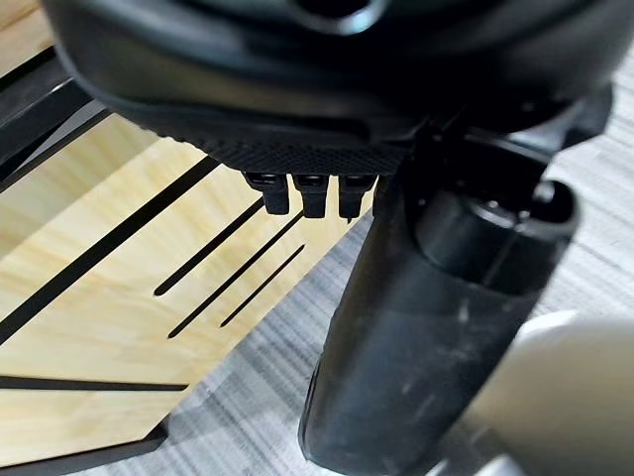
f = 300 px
Question: State how much farther from the camera the surface at (239, 403) is than the surface at (92, 172).
Answer: 457 millimetres

Question: i need the depth for the surface at (550, 376)
Answer: 131 millimetres

Question: If I'm looking through this camera, how far away is the surface at (601, 296)?
Answer: 682 millimetres

Question: Estimate depth: the surface at (615, 174).
Answer: 809 millimetres

Question: Which of the surface at (314, 159) and the surface at (432, 457) is the camera farther from?
Answer: The surface at (432, 457)

